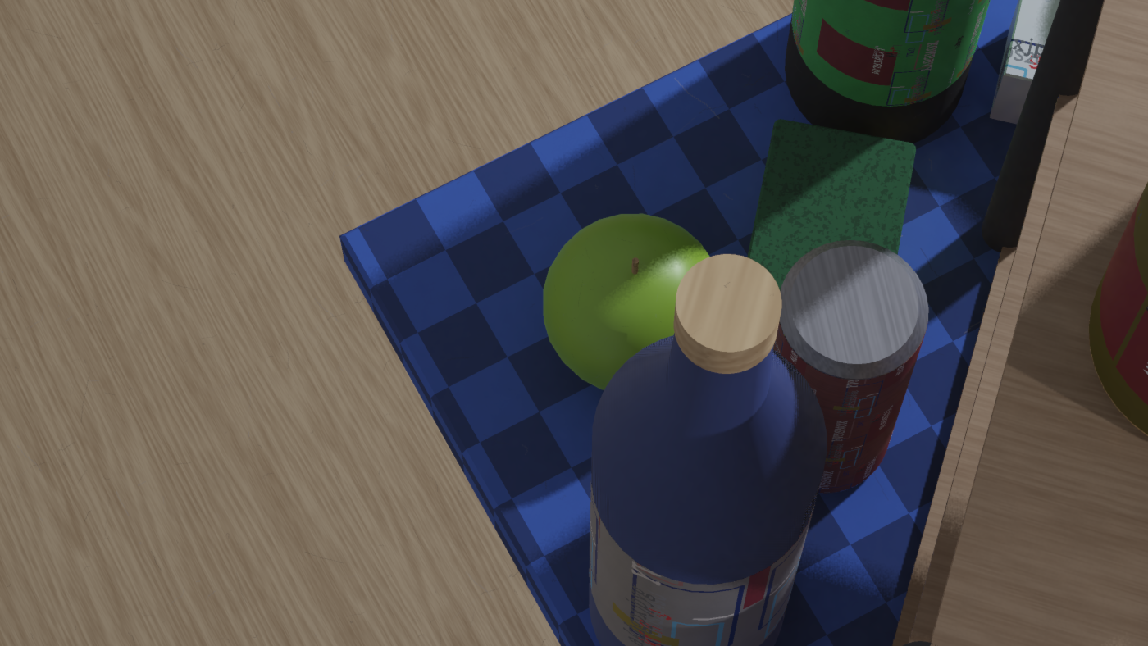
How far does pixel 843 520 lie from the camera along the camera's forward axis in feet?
3.405

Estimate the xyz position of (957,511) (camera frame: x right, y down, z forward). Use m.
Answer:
(0.129, 0.063, 0.891)

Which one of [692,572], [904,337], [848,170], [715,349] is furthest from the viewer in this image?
[848,170]

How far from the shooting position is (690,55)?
2.051 meters

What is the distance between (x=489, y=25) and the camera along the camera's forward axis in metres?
2.060

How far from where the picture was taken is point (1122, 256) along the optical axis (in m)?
0.717

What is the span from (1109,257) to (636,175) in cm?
34.5

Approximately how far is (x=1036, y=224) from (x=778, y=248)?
141mm

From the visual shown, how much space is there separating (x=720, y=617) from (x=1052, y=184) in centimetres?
19.4

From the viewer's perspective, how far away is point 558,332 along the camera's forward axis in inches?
40.16

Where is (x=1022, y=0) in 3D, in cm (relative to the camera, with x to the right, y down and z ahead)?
(18.3, -13.2, 107.9)

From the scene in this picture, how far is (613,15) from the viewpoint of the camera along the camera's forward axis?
2064mm

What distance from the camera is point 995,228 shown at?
41.95 inches

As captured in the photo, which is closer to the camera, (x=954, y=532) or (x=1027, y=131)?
(x=954, y=532)

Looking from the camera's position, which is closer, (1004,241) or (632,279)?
(632,279)

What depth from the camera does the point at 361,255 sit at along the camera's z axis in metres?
1.080

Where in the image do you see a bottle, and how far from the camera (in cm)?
[703,472], 81.3 cm

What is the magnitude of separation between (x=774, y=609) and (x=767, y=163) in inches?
7.97
